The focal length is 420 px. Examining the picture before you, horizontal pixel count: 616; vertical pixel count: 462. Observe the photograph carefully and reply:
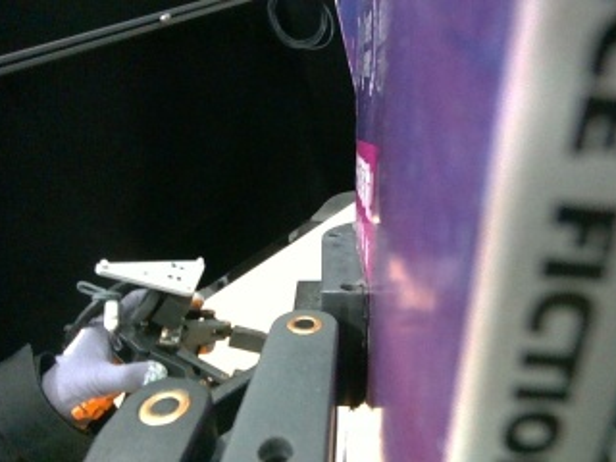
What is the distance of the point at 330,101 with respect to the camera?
1727mm

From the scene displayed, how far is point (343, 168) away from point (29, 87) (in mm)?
1184

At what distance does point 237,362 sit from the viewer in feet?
1.756

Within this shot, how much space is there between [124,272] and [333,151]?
157.6 cm

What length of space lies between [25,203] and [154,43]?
582 millimetres

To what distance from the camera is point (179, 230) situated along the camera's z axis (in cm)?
150.0

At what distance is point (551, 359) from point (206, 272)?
1.649 metres

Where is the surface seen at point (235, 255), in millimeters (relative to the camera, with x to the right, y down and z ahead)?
(-287, 97, 1711)

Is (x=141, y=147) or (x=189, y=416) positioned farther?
(x=141, y=147)

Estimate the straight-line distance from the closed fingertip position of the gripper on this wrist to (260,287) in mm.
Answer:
533

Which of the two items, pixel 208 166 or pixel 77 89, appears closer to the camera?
pixel 77 89

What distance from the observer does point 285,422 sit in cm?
6.1

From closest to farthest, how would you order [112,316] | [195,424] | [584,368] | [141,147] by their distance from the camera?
[584,368]
[195,424]
[112,316]
[141,147]

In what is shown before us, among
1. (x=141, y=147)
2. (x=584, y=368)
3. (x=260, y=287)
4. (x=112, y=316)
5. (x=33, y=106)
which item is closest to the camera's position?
(x=584, y=368)

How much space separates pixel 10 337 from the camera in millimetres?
1222

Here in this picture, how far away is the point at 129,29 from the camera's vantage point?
1.192 meters

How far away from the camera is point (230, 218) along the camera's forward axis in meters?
1.633

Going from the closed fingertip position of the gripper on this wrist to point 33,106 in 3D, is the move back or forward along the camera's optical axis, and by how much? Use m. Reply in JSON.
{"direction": "forward", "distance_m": 1.014}

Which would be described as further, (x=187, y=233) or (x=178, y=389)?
(x=187, y=233)

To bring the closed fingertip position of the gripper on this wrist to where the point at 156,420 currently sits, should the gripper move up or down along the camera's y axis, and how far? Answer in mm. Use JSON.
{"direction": "down", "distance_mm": 20}

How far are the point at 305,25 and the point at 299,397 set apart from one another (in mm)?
1709

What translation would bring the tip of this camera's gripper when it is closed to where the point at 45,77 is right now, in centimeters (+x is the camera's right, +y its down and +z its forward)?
(-69.5, -40.6, 101.2)

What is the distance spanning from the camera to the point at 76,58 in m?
1.158

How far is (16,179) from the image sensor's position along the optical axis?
1.142 metres

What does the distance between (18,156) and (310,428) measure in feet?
4.354

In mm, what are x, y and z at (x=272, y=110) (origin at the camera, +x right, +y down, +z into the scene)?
(-133, -462, 1616)

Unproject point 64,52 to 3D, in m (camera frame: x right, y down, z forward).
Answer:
(-0.627, -0.461, 1.118)
